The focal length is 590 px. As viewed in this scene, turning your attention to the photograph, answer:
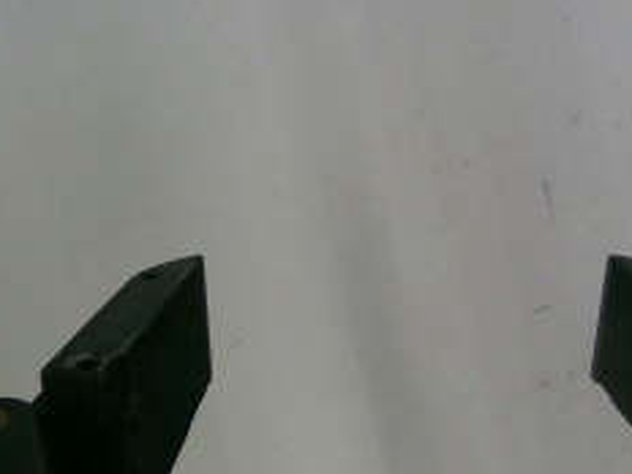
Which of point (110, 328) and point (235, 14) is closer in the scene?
point (110, 328)

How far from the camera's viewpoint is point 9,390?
0.216m

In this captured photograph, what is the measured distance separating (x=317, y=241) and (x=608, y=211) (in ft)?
0.347

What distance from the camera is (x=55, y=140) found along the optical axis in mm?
219

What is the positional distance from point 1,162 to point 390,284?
14.7 centimetres

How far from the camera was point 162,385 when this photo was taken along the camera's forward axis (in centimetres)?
8.3

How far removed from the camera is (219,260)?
0.214 meters

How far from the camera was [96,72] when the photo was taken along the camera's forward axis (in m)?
0.219

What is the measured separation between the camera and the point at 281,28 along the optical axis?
217 millimetres

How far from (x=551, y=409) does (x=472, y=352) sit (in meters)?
0.035

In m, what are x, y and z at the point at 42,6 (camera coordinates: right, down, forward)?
(-0.098, -0.083, 0.221)

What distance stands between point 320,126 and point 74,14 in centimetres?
9.7

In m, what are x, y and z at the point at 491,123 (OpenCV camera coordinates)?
(0.063, -0.041, 0.212)

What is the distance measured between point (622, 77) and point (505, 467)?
147mm

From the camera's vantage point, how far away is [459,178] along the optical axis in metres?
0.212

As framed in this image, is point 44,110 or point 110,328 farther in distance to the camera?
point 44,110

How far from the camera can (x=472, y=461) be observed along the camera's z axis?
0.208 m

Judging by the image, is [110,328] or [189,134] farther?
[189,134]

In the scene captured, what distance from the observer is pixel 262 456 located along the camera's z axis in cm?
21.1

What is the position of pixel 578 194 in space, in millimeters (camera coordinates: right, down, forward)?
(95, -15, 209)

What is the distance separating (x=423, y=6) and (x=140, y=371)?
0.596ft
